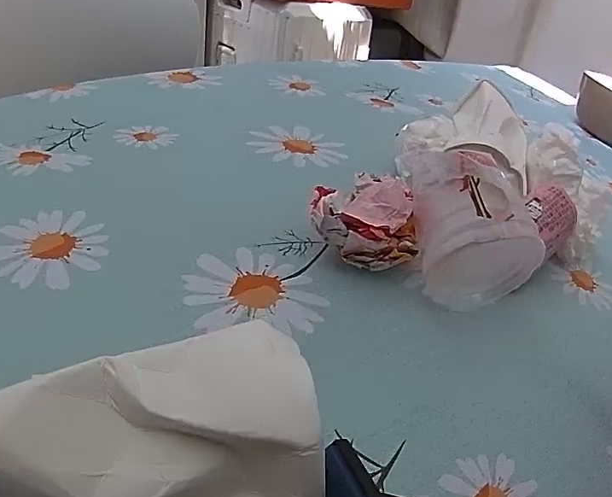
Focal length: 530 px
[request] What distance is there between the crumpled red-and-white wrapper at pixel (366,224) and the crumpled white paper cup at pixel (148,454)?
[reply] 0.156 m
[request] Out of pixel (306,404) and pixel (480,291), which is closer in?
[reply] pixel (306,404)
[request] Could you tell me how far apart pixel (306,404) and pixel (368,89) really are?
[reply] 0.441 m
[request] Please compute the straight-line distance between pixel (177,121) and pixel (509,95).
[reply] 0.444 m
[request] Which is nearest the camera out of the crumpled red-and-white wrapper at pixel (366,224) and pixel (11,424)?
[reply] pixel (11,424)
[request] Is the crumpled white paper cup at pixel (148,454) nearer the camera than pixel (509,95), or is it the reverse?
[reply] the crumpled white paper cup at pixel (148,454)
